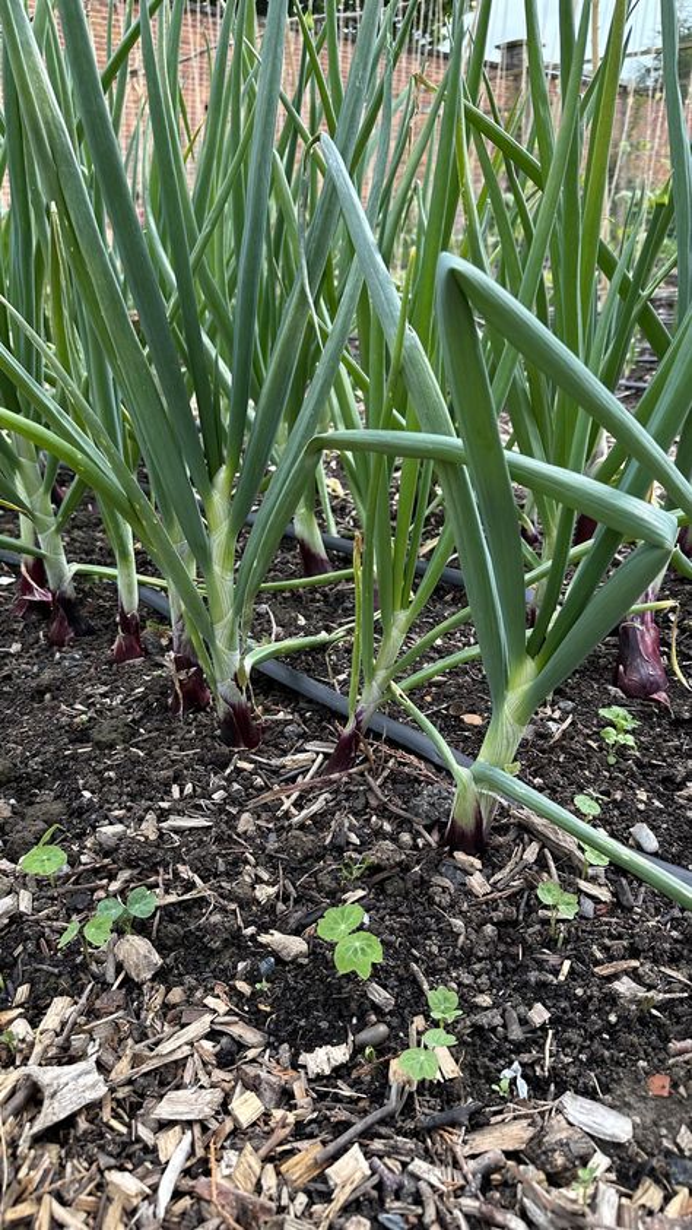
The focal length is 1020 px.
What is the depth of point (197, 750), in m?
0.695
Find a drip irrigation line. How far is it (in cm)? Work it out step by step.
Position in the image: (330, 697)
Endpoints: (140, 595), (467, 767)
Size in pixels = sqrt((467 - 140)**2 + (767 - 595)**2) = 369 px
Real size ~ 26.6 cm
Distance = focal length * real size / size in pixels = 1020 * 26.6 / 369 = 73.5 cm
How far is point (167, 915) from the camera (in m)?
0.583
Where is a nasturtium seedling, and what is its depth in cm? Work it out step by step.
Position in the image: (111, 918)
Endpoints: (59, 944), (155, 896)
Size in pixels = sqrt((155 - 59)**2 + (944 - 896)**2) = 107 px
Real size ~ 6.0 cm
Distance = focal length * real size / size in pixels = 1020 * 6.0 / 107 = 57.2 cm
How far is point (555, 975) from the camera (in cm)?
54.8
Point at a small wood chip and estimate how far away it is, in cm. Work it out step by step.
Position in the image: (64, 1091)
Endpoints: (29, 1131), (97, 1071)
Size in pixels = sqrt((97 - 29)**2 + (1131 - 1071)**2) = 91 px
Real size ~ 4.4 cm
Distance = focal length * real size / size in pixels = 1020 * 4.4 / 91 = 49.3 cm
